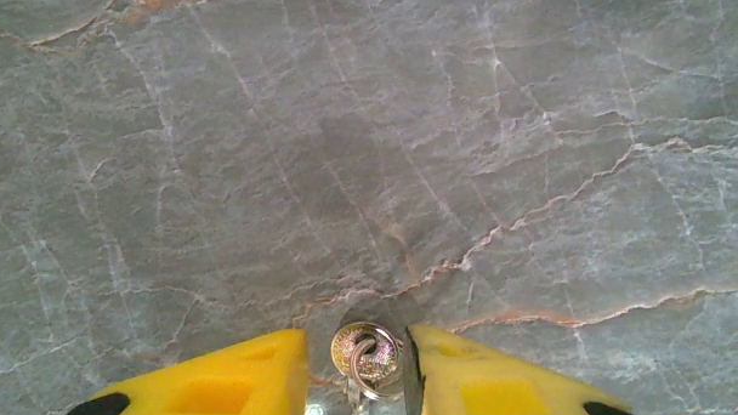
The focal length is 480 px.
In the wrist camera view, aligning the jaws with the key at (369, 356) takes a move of 0.005 metres right and 0.014 metres down.
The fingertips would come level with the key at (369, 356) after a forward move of 0.012 metres.
